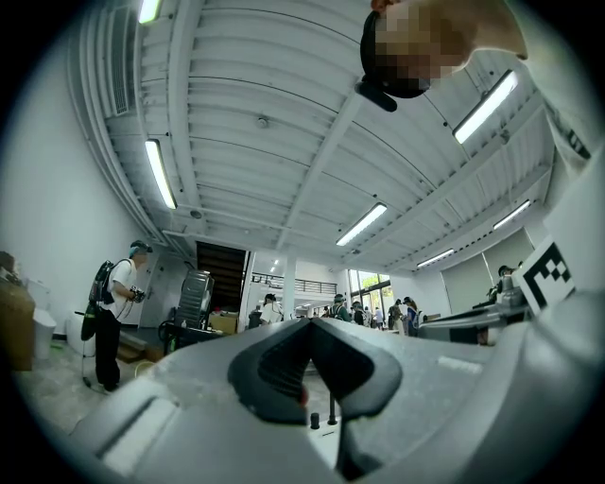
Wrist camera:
What's the depth to the ribbed ceiling located at (283, 142) in meters? No need to be exact. Write 'absent' for anything that's not in the picture.
=> 1.4
